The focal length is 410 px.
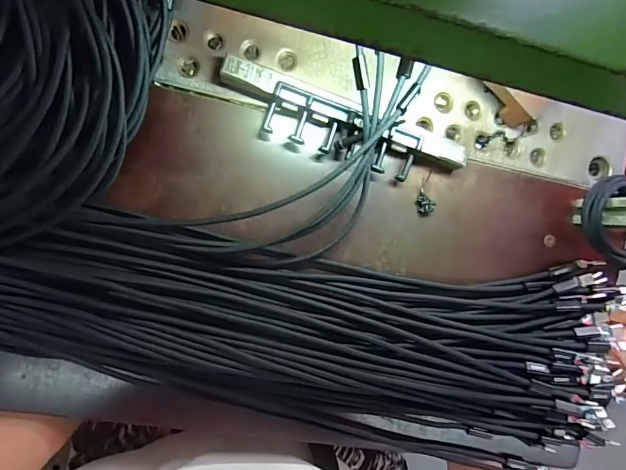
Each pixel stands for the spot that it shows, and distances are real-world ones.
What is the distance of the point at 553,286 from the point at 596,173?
10.5 centimetres

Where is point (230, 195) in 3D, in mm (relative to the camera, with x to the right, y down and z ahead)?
(-57, -27, 286)

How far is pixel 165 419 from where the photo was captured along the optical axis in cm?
41.7

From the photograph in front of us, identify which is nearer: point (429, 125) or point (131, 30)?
point (131, 30)

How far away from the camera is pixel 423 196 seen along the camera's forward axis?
30.7 centimetres

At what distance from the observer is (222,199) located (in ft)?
0.94

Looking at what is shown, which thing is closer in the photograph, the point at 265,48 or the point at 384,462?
the point at 265,48

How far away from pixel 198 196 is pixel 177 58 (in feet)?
0.31

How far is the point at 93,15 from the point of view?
0.22m

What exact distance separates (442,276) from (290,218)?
124mm

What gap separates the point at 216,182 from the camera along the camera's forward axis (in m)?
0.28

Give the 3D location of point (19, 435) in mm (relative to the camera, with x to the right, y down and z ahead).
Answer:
(-204, 140, 288)

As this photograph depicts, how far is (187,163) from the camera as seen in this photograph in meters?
0.28

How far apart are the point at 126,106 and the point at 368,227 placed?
17.7 cm

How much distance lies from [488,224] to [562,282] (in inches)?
2.92

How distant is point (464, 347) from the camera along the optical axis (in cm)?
30.1

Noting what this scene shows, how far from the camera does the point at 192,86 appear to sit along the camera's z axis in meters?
0.28

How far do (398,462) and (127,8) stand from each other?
50.3cm

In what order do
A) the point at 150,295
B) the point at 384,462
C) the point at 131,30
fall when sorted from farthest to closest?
the point at 384,462 > the point at 150,295 > the point at 131,30

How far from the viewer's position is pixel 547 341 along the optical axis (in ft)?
1.02

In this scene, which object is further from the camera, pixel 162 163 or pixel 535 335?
pixel 535 335

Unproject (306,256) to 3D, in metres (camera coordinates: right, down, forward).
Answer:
(-0.004, 0.015, 0.289)

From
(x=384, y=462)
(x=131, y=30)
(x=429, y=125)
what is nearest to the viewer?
(x=131, y=30)
